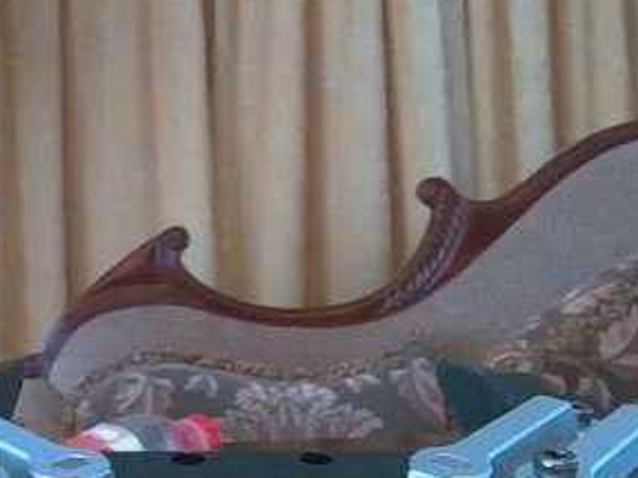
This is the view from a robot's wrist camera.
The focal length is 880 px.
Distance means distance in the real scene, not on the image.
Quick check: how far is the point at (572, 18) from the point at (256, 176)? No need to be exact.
1.0 m.

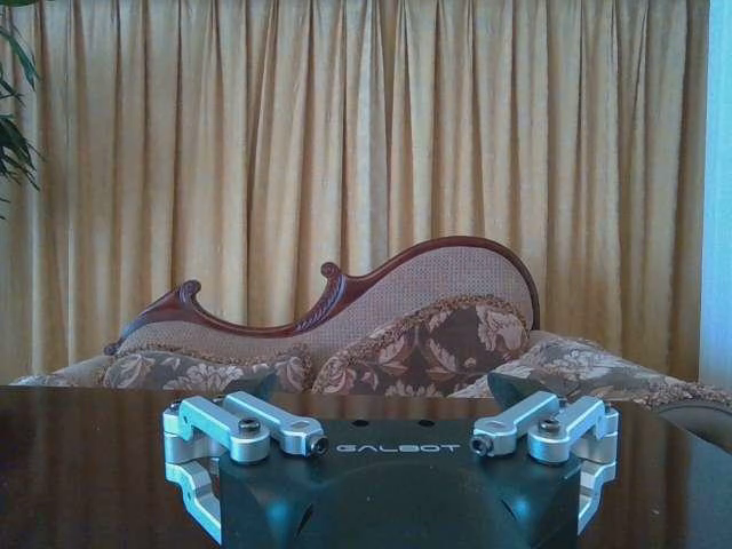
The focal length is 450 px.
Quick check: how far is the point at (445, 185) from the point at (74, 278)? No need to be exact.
2.0 m.

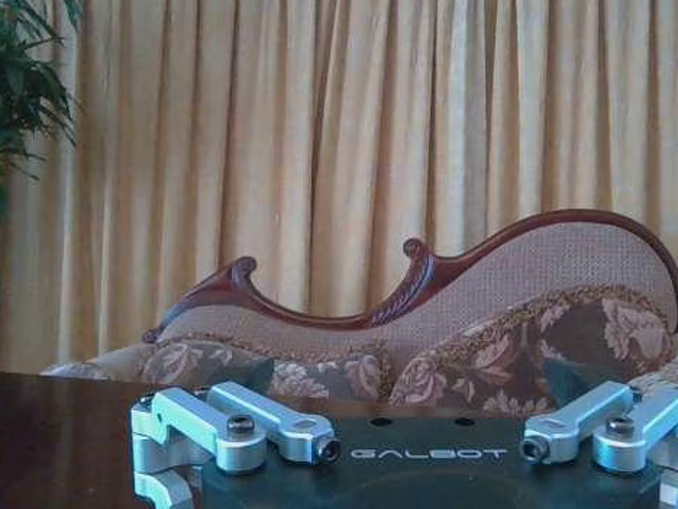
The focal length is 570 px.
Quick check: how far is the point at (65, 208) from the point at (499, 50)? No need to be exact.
2.0 m.

